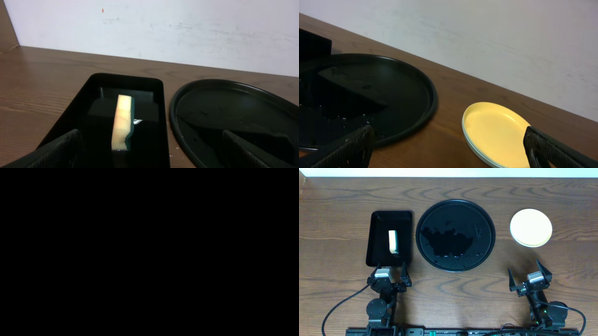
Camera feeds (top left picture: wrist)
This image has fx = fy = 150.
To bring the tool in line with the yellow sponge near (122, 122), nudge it left.
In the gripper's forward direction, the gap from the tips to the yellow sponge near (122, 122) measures 12.9 centimeters.
